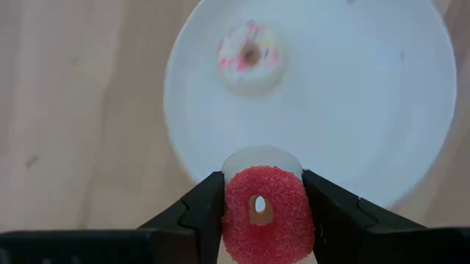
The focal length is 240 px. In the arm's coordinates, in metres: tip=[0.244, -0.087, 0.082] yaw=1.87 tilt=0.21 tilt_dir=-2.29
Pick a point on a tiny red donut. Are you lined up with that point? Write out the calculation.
Tiny red donut: at (266, 215)
Going straight down, the gripper lands at: (258, 175)
Gap right in the picture ≈ 0.004 m
Gap up in the picture ≈ -0.005 m
Picture right, in the arm's axes = (cos(yaw), sin(yaw)) = (cos(1.87), sin(1.87)) = (-0.295, 0.956)
Picture up, in the arm's axes = (-sin(yaw), cos(yaw)) = (-0.956, -0.295)
Move = gap right · picture right + gap up · picture up = 0.004 · (-0.295, 0.956) + (-0.005) · (-0.956, -0.295) = (0.004, 0.005) m
Goal = tip + move = (0.244, -0.087) + (0.004, 0.005) = (0.248, -0.082) m
Length of the move = √(0.004² + 0.005²) = 0.006 m
Lined up (within 0.02 m)? 0.006 < 0.02, so yes
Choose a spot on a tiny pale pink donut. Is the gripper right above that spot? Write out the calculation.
Tiny pale pink donut: at (250, 54)
Going straight down, the gripper lands at: (258, 175)
Gap right in the picture ≈ -0.008 m
Gap up in the picture ≈ 0.065 m
Picture right, in the arm's axes = (cos(yaw), sin(yaw)) = (cos(1.87), sin(1.87)) = (-0.295, 0.956)
Picture up, in the arm's axes = (-sin(yaw), cos(yaw)) = (-0.956, -0.295)
Move = gap right · picture right + gap up · picture up = -0.008 · (-0.295, 0.956) + 0.065 · (-0.956, -0.295) = (-0.060, -0.027) m
Goal = tip + move = (0.244, -0.087) + (-0.060, -0.027) = (0.184, -0.114) m
Length of the move = √((-0.060)² + (-0.027)²) = 0.066 m
Lined up (within 0.02 m)? 0.066 ≥ 0.02, so no
